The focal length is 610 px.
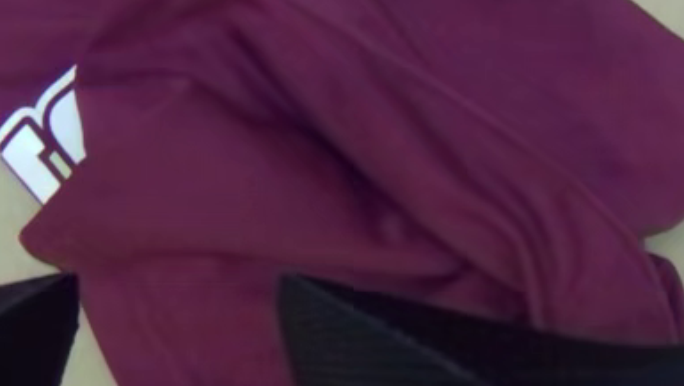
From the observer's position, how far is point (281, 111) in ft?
0.585

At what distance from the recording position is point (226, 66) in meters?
0.178

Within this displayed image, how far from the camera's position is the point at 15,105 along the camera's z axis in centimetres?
17.5

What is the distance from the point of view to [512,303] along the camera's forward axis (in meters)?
0.176

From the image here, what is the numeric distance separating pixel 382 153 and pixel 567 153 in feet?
0.245

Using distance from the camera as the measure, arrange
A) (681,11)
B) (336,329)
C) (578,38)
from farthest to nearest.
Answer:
(681,11)
(578,38)
(336,329)

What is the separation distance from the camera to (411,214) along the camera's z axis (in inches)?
6.73

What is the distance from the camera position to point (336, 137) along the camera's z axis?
17.3 cm

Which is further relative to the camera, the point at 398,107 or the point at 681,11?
the point at 681,11

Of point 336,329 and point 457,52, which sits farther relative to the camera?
point 457,52

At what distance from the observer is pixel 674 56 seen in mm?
186

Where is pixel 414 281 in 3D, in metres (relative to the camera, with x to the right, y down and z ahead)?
(0.021, 0.025, 0.171)

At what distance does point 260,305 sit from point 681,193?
0.470ft

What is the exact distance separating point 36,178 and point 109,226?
0.042 meters

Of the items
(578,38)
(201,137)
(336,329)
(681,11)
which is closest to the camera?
(336,329)

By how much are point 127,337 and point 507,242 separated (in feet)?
0.365

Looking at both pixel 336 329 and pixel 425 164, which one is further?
pixel 425 164

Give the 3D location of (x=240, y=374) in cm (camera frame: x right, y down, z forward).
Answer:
(-2.6, 5.1, 16.3)

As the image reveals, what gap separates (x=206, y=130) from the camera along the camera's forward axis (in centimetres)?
15.8

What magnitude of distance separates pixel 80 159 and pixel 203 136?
49 millimetres

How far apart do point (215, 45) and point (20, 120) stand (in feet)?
0.226

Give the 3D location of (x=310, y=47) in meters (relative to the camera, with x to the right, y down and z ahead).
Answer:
(-0.008, -0.041, 0.170)

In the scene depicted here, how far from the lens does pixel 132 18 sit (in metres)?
0.171
